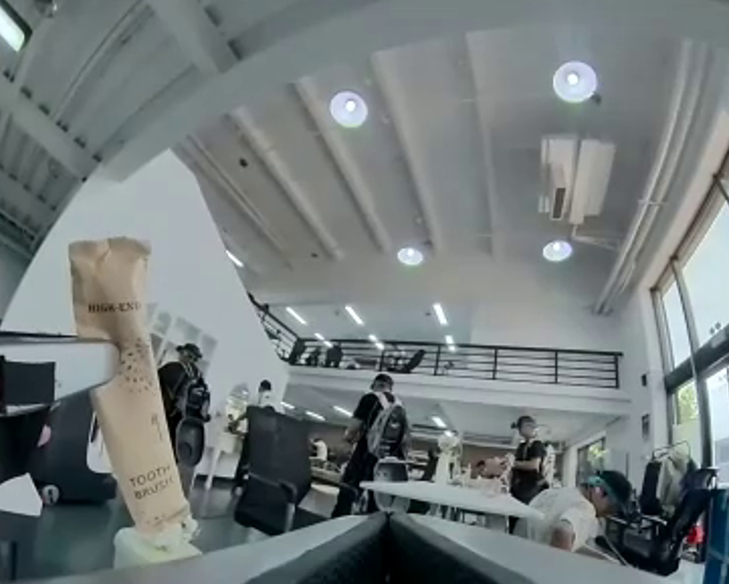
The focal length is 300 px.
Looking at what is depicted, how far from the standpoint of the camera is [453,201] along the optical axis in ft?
18.741

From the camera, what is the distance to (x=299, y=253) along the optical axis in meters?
7.887

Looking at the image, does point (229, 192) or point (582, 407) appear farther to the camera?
point (229, 192)

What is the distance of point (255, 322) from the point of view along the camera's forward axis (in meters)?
4.744

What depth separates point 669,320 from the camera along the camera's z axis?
3669 mm

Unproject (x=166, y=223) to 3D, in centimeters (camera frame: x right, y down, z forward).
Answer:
(-232.3, -89.3, 339.9)

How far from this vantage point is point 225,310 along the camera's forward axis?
4146 millimetres

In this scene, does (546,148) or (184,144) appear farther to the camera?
(184,144)

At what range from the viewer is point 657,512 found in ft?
6.724

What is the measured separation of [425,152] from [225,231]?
191.95 inches

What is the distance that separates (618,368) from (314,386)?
21.158 feet

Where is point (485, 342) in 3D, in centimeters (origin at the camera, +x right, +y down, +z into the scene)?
(237.2, 92.7, 560.9)

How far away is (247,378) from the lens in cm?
435.9

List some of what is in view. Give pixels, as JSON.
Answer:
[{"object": "wrapped toothbrush", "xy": [130, 393]}]

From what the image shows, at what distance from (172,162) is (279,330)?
4952 millimetres

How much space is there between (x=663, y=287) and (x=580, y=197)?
2.242 metres

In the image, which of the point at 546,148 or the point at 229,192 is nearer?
the point at 546,148

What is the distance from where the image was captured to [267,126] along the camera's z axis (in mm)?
5290
